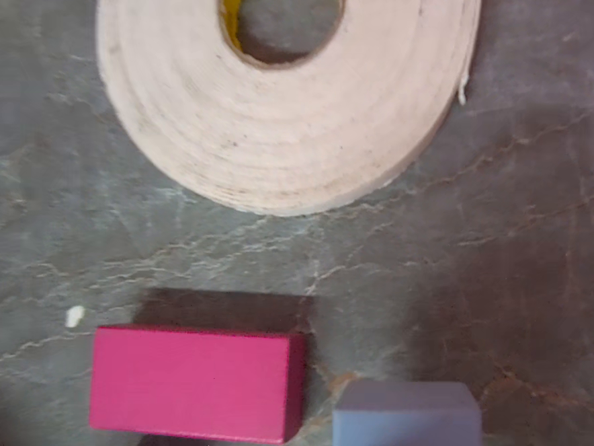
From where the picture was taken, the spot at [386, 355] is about 5.3 in away.
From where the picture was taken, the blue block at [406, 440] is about 3.3 in away.
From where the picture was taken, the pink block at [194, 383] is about 5.4 in away.
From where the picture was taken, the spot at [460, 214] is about 5.3 in away.
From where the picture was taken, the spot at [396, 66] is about 5.4 in away.
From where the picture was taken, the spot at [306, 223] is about 5.9 in away.
